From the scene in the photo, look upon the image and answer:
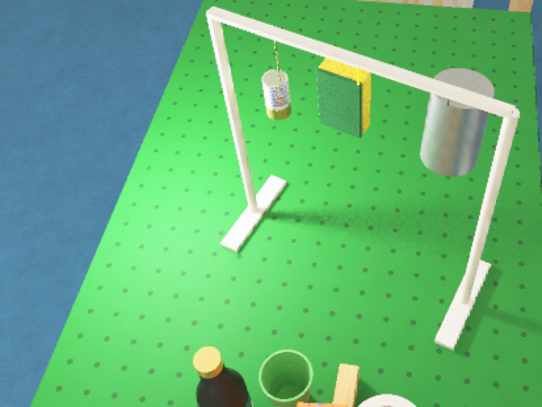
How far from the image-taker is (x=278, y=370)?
0.92 m

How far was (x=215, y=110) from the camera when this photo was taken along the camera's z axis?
1.30 meters

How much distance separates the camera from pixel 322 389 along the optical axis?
94.6 cm

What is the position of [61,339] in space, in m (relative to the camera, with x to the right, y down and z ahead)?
(-0.309, 0.202, 1.043)

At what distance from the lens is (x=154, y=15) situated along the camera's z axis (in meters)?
2.83

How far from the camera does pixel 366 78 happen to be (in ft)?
2.53

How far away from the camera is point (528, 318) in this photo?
97.0 cm

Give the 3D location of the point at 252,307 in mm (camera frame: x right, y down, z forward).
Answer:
(-26, 160, 1037)

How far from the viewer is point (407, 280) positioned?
1033 mm

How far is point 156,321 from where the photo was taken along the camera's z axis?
3.420 ft

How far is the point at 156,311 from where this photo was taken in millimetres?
1052
